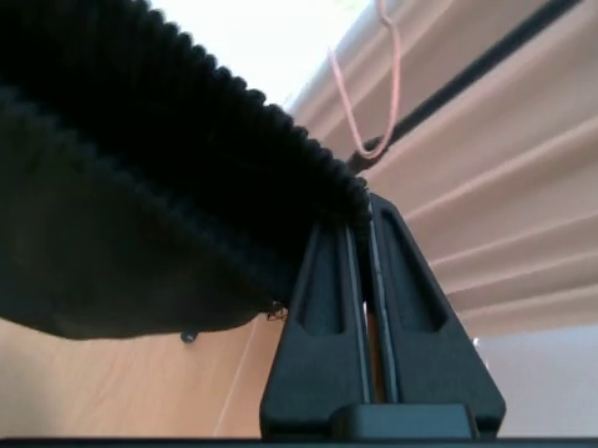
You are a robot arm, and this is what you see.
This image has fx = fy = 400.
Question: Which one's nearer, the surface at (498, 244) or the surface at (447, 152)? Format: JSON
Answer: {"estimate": "surface at (447, 152)"}

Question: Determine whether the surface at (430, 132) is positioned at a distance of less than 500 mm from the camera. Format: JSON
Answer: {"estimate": false}

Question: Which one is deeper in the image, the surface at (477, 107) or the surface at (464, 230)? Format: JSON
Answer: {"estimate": "surface at (464, 230)"}

